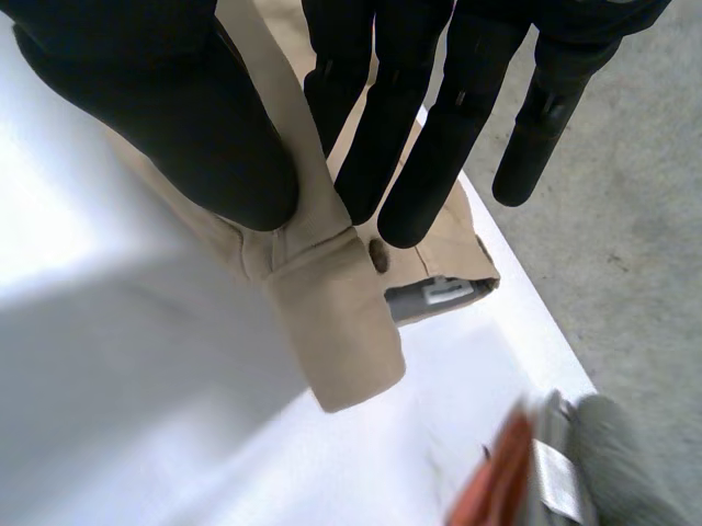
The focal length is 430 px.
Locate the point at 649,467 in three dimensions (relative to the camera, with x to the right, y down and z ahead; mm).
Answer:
(200, 138, 283)

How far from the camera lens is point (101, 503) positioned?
0.540 feet

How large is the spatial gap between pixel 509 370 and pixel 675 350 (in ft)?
0.88

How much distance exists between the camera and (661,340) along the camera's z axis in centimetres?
54.5

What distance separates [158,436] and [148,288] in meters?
0.07

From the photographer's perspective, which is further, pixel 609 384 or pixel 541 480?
pixel 609 384

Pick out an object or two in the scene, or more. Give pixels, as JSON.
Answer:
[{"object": "waistband", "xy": [330, 330]}]

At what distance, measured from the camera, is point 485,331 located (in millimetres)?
441

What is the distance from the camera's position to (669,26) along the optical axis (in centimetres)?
46.3

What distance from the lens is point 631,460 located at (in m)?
0.28

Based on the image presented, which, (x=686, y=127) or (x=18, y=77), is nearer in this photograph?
(x=18, y=77)

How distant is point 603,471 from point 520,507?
0.06m

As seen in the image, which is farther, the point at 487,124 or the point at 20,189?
the point at 487,124

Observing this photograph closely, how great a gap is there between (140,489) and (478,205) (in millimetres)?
534

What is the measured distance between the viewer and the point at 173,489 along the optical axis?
183mm

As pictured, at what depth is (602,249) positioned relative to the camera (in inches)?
21.85

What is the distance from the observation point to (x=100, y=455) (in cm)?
17.1

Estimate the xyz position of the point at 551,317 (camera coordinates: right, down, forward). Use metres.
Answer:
(0.288, 0.082, 0.609)
